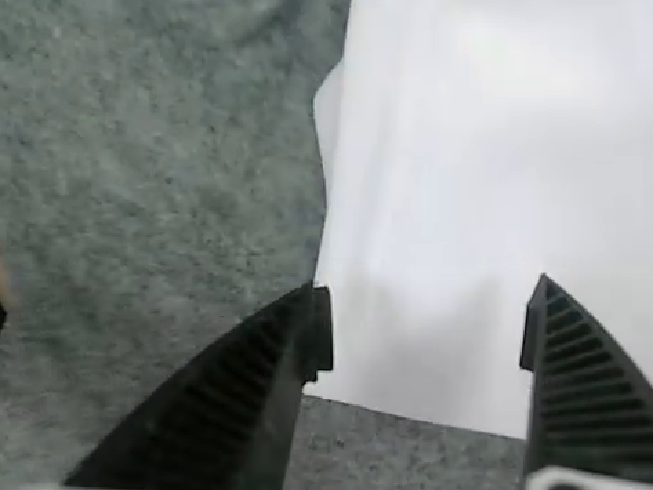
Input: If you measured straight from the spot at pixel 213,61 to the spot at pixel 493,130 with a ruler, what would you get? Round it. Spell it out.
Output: Six centimetres.
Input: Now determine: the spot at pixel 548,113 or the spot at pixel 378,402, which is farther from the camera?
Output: The spot at pixel 378,402.
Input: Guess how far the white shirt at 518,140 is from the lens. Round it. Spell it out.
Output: Fourteen centimetres.
